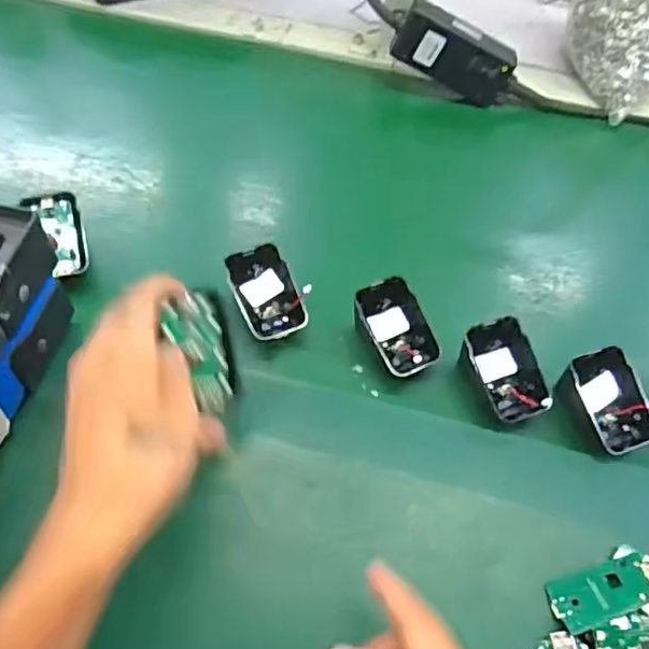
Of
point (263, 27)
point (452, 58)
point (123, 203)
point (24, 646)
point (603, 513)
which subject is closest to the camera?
point (24, 646)

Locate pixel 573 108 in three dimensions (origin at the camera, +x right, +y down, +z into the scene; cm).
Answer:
(25.2, -21.7, 65.4)

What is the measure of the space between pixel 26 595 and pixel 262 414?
18.7cm

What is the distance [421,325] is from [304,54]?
394mm

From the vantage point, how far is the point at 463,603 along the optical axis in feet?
1.145

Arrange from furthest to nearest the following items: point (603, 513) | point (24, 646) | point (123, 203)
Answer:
1. point (123, 203)
2. point (603, 513)
3. point (24, 646)

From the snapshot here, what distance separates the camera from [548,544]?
0.379m

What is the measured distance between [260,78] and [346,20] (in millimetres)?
114

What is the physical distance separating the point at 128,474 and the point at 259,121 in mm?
554

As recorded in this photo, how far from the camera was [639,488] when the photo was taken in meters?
0.415

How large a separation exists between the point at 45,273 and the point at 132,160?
0.219 metres

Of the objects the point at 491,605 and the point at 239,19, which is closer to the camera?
the point at 491,605

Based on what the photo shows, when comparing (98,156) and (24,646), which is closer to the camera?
(24,646)

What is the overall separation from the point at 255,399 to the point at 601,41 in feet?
1.651

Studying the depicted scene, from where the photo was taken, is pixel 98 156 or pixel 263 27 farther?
pixel 263 27

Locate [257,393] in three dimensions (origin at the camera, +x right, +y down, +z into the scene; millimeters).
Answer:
(-46, 48, 423)

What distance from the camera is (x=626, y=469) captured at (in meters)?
0.420

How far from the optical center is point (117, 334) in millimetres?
313

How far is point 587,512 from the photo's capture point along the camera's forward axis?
0.396 m

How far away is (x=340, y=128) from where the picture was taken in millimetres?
770

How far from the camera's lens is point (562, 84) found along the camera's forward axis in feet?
2.223

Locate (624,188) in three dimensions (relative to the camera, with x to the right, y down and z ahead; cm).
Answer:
(34.8, -15.5, 74.1)

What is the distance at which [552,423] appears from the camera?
433 mm
